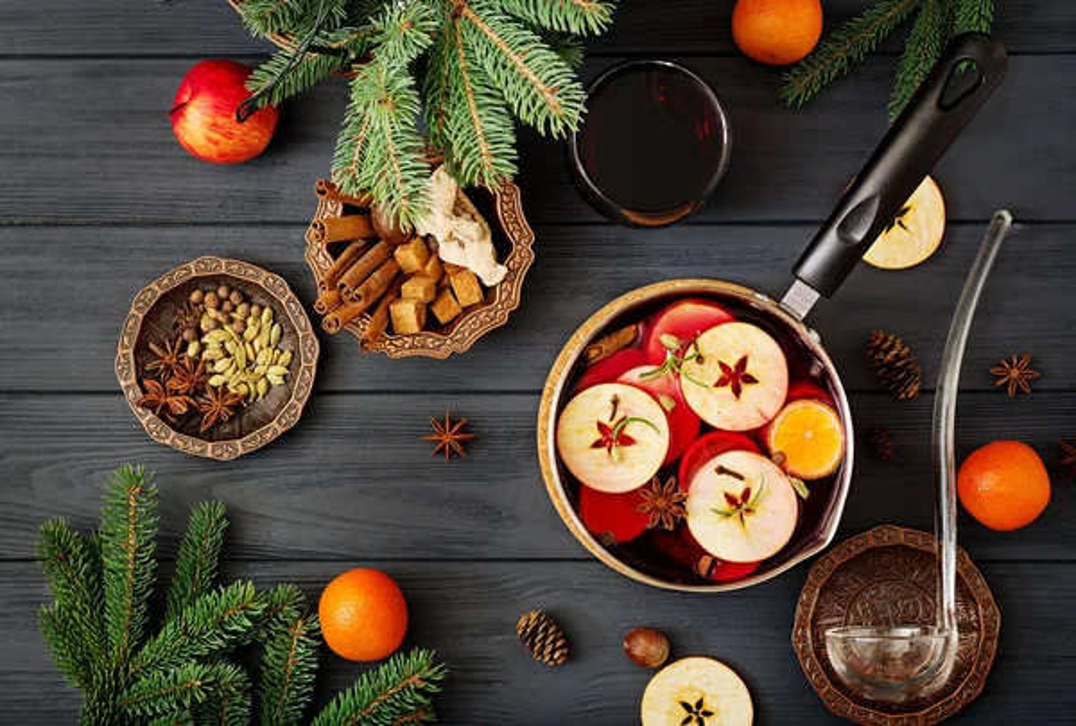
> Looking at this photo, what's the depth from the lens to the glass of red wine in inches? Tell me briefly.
Close to 34.1 inches.
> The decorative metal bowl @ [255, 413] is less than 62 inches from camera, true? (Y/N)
Y.
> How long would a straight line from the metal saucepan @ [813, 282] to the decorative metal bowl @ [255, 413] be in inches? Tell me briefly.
Estimated: 13.7 inches.
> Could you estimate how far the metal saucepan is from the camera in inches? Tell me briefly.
32.4 inches, roughly.
